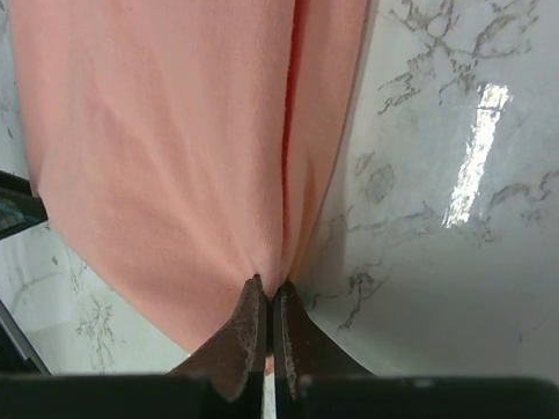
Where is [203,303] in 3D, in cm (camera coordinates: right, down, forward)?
(-3.0, 3.7, 17.5)

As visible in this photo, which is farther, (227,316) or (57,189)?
(57,189)

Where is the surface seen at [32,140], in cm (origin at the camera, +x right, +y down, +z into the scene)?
(-14.2, -3.9, 26.0)

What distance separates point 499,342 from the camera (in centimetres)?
10.3

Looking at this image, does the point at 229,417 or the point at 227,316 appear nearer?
the point at 229,417

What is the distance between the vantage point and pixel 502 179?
97 mm

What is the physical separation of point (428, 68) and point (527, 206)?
37 millimetres

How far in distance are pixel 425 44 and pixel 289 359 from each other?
0.247ft

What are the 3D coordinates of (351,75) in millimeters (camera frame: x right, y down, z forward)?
(18, -34, 118)

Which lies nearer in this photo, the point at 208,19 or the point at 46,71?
the point at 208,19

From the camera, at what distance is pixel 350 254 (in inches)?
5.13

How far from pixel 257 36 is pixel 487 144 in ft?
0.221

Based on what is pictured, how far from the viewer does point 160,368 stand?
0.237m

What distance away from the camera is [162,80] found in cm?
17.3

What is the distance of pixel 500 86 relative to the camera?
0.094 meters

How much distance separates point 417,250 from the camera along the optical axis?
0.115 meters

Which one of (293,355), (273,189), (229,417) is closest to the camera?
(229,417)

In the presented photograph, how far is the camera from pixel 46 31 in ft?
0.767

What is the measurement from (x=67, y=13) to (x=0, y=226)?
12.2cm

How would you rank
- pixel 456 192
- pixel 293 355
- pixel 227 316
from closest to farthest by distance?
pixel 293 355, pixel 456 192, pixel 227 316

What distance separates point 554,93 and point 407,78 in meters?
0.032

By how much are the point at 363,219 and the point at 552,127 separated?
0.051 metres

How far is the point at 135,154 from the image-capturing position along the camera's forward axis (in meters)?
0.195
